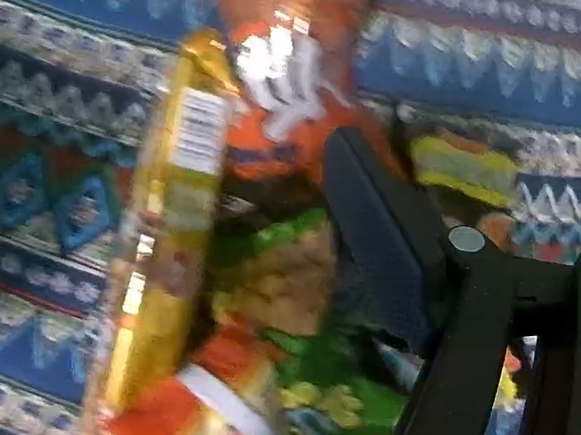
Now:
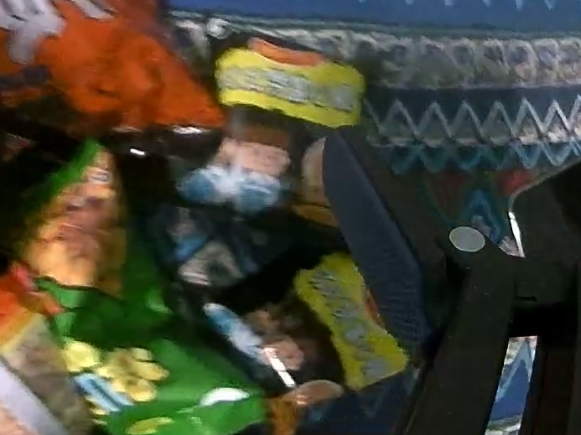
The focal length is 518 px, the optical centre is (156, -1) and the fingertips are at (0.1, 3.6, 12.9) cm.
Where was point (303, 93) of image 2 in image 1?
[476, 176]
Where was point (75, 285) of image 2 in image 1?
[303, 335]
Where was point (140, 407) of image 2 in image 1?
[345, 434]
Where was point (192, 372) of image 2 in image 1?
[379, 404]
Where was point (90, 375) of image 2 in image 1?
[306, 409]
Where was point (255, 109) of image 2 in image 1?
[444, 188]
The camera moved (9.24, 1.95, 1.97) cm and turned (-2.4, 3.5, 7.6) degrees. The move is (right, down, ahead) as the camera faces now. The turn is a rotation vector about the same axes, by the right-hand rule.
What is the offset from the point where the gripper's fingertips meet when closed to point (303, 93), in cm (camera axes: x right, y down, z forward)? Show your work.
In image 1: (476, 176)
Lens distortion: too large to triangulate
Depth by eye ~ 19.5 cm
Right of the camera ~ 5.7 cm
Down from the camera ~ 3.7 cm
Offset = (right, down, depth) - fingertips = (5.7, 3.7, 19.5) - (0.1, 3.6, 12.9) = (5.6, 0.1, 6.6) cm
If I closed now, would that point be between the fingertips? no
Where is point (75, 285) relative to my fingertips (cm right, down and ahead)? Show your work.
In image 1: (303, 335)
Lens distortion: too large to triangulate
Depth by eye ~ 15.8 cm
Right of the camera ~ -2.8 cm
Down from the camera ~ 9.9 cm
Offset = (right, down, depth) - fingertips = (-2.8, 9.9, 15.8) - (0.1, 3.6, 12.9) = (-2.9, 6.3, 2.9) cm
If I closed now, would that point be between the fingertips? no
